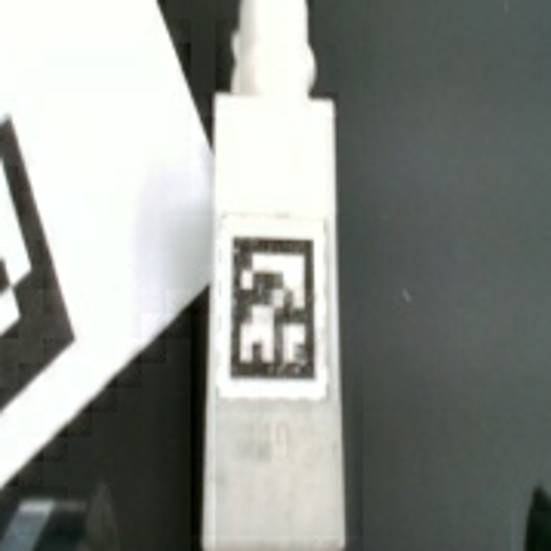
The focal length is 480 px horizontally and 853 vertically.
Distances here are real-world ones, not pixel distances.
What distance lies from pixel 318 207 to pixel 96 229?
0.071 m

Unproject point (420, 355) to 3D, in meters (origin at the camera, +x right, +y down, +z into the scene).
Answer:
(0.043, 0.013, 0.144)

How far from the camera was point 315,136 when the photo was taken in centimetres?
12.3

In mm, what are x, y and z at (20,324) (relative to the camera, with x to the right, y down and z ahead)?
(-73, 8, 143)

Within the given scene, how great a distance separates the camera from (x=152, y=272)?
5.80 inches

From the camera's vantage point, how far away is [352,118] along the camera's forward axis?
16.0cm

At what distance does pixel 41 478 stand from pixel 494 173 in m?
0.145

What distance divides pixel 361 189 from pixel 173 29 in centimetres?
7.0

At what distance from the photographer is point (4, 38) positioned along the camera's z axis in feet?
0.535

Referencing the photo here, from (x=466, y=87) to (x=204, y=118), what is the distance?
0.289ft

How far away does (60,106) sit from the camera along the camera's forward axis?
0.158m

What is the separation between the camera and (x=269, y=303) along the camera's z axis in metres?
0.114

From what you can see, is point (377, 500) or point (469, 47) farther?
point (469, 47)

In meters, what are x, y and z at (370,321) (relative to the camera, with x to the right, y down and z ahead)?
(0.029, 0.008, 0.146)

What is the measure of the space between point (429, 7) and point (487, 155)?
0.120 feet

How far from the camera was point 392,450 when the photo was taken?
138 mm

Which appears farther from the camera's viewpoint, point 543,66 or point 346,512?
point 543,66

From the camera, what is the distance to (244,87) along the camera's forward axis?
13.4 cm

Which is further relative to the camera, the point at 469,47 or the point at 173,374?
the point at 469,47

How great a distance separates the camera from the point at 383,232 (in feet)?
0.498

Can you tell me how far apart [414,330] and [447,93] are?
0.164ft
